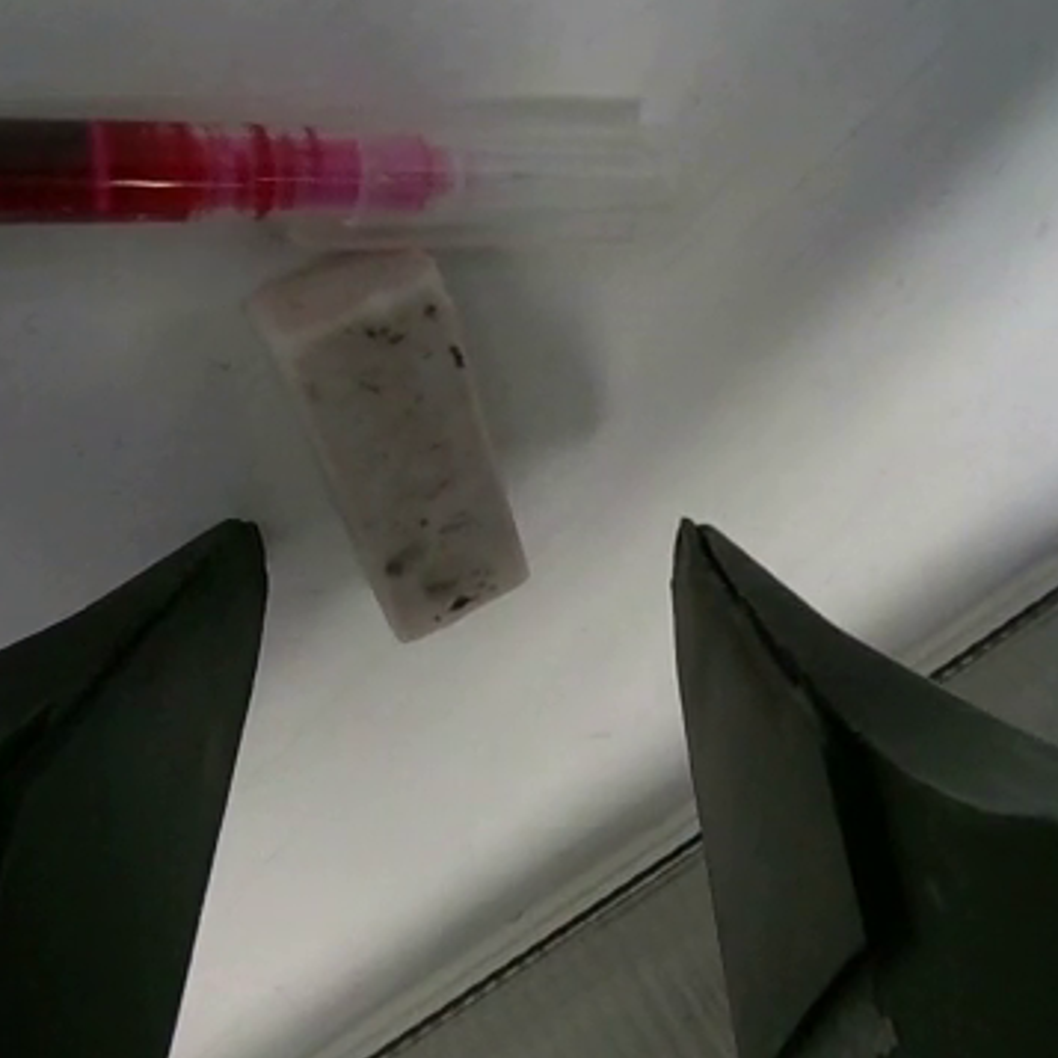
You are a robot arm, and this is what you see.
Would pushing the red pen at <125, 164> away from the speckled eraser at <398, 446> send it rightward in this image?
no
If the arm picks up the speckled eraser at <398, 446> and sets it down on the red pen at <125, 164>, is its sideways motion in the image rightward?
no
